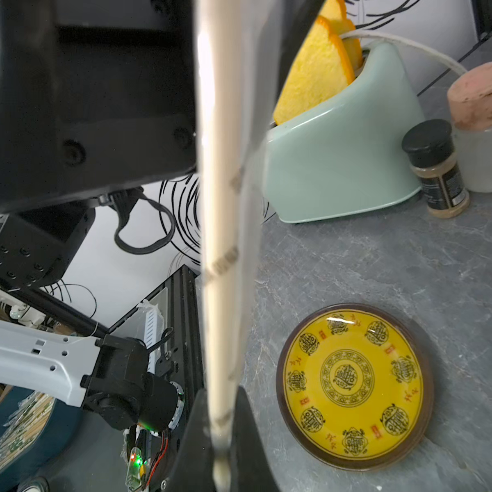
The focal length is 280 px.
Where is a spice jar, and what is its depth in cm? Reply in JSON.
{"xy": [428, 146], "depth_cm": 26.3}
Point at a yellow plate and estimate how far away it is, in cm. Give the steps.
Location: (354, 376)
Endpoints: (276, 387), (432, 387)
Size in pixels = 432 - 276 = 156 px
Physical size ≈ 14.6 cm
Depth = focal length * physical size / size in pixels = 280 * 14.6 / 156 = 26.2 cm
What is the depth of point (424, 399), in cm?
22.8
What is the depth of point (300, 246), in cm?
44.8
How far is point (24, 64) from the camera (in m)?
0.049
